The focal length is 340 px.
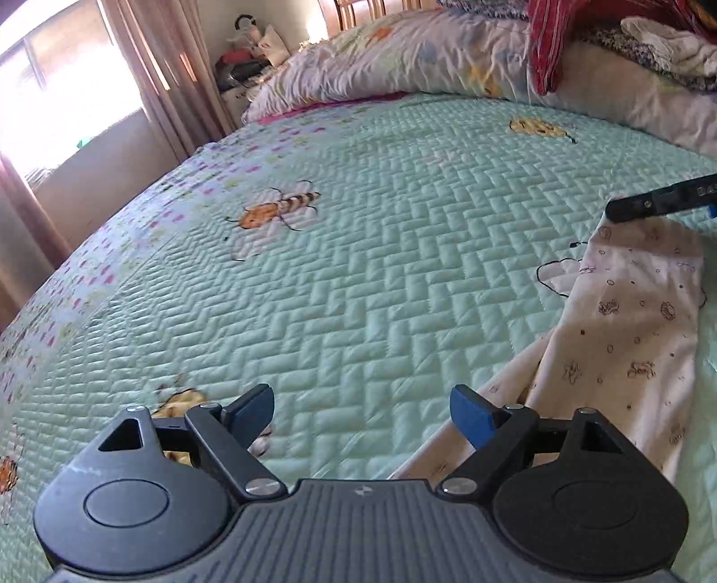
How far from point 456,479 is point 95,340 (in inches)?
18.12

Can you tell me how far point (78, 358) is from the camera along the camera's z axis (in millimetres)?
323

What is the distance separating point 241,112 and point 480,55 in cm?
166.3

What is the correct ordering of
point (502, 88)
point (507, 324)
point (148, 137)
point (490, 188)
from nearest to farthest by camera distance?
point (507, 324) → point (490, 188) → point (502, 88) → point (148, 137)

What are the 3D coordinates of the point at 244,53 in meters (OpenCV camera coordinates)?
(-0.722, -1.578, 1.516)

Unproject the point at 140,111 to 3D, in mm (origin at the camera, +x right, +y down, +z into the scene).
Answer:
(-1326, -1190, 1415)

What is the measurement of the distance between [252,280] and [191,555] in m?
0.286

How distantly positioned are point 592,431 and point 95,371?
1.415ft

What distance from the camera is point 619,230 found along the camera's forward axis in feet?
0.616

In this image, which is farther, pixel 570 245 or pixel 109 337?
pixel 109 337

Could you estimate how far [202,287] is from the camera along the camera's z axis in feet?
1.077

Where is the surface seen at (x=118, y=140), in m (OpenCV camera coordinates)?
(-1.452, -1.010, 1.408)

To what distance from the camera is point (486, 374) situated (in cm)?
17.5

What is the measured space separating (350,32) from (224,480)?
1.146 meters

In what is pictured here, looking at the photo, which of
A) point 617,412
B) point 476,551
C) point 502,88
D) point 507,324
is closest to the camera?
point 476,551

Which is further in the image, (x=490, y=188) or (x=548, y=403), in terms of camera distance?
(x=490, y=188)

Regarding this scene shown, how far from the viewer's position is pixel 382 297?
0.240 meters

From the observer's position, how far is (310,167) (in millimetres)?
490

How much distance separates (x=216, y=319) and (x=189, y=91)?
2.013 meters

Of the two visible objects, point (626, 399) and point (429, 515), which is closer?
point (429, 515)

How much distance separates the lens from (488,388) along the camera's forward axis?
0.527 ft

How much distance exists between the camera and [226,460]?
2.69 inches

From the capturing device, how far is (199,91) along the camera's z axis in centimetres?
154.0
